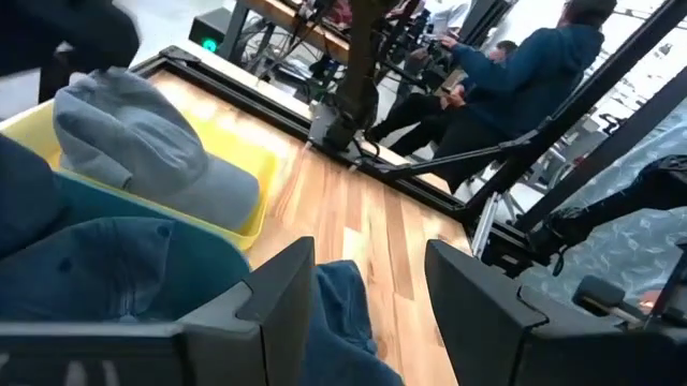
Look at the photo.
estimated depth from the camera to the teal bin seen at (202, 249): 11 inches
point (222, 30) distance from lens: 77 inches
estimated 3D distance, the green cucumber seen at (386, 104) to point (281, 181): Green cucumber not visible
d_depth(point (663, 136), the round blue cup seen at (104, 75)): No round blue cup in this image
